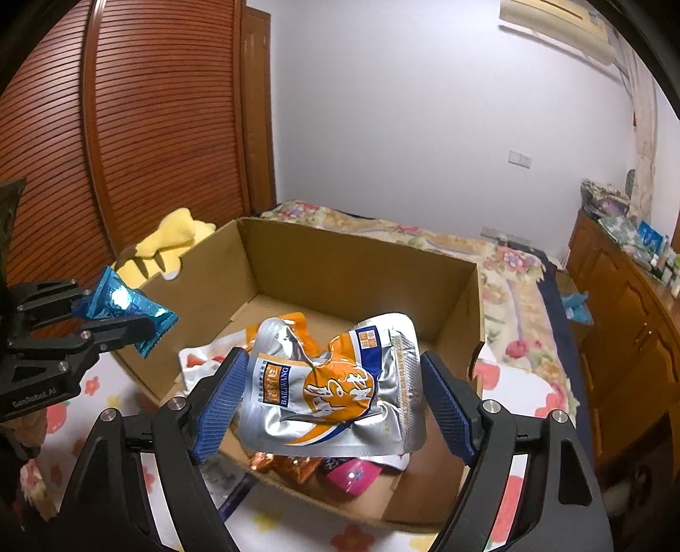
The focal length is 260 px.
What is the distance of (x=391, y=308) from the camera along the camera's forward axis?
0.302 meters

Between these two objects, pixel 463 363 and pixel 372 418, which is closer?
pixel 372 418

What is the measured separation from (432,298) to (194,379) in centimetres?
27.2

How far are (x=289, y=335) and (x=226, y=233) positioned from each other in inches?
9.49

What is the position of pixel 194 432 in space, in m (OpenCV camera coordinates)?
(-0.040, 0.044, 0.059)

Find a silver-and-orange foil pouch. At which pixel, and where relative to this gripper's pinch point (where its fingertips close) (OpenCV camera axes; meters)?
(336, 387), offset (0.000, 0.005, -0.032)

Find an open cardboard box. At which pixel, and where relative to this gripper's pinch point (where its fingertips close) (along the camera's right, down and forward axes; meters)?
(340,263), offset (0.007, -0.057, 0.168)

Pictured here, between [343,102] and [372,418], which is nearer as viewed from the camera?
[372,418]

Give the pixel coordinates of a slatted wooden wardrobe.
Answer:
(128, 128)

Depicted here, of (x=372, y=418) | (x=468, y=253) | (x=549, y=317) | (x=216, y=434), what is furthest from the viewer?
(x=468, y=253)

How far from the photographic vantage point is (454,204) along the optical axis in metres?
1.695

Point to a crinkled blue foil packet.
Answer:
(128,310)

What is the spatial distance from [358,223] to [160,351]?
112.3cm

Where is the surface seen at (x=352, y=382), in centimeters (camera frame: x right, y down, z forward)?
(0.7, 4.0, 9.9)

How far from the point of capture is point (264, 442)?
93 millimetres

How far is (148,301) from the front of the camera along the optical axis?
0.140 m

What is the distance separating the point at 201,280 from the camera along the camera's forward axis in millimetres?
282

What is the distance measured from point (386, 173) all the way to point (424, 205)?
0.367 m

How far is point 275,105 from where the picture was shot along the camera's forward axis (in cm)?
180.2

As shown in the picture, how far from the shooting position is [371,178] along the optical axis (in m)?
1.870

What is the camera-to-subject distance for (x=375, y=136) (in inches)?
65.49
